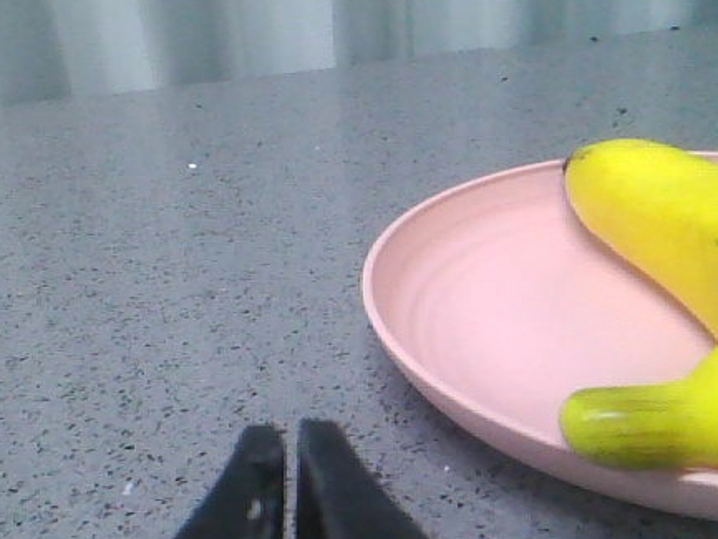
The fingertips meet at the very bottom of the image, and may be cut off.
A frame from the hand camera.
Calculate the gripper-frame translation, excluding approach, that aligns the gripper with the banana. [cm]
right 12.9, up 0.2
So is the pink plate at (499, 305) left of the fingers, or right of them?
right
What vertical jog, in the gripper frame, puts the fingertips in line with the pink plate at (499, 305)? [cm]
down 3.5
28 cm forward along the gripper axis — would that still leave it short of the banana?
No
